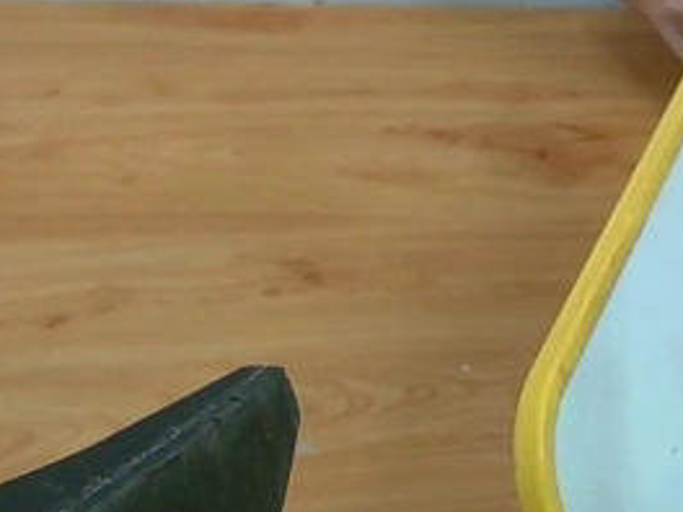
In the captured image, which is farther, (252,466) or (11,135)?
(11,135)

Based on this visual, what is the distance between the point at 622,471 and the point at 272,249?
0.384 m

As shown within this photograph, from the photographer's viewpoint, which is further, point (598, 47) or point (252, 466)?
point (598, 47)

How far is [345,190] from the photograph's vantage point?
61.5 centimetres

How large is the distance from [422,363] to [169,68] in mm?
267

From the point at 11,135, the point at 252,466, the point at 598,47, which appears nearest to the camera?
the point at 252,466

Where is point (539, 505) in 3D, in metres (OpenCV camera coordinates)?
(0.035, 0.044, 0.194)

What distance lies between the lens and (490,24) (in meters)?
0.729

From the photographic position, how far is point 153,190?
2.021ft

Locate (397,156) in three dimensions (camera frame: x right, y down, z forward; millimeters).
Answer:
(33, -55, 636)

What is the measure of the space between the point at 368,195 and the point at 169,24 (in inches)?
7.70

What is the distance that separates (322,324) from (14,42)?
0.937 feet

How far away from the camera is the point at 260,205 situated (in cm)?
60.9

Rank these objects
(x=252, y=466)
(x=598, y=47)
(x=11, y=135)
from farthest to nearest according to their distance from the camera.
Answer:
(x=598, y=47) > (x=11, y=135) > (x=252, y=466)

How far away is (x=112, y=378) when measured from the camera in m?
0.527

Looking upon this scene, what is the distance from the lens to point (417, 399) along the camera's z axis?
51.2 cm

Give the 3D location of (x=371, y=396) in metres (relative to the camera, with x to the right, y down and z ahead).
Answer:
(0.015, 0.064, 0.515)

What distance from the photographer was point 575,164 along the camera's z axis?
0.630m

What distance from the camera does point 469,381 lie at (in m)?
0.520

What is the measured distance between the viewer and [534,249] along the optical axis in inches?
22.90

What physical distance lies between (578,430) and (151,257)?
40.1cm

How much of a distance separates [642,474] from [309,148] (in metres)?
0.441
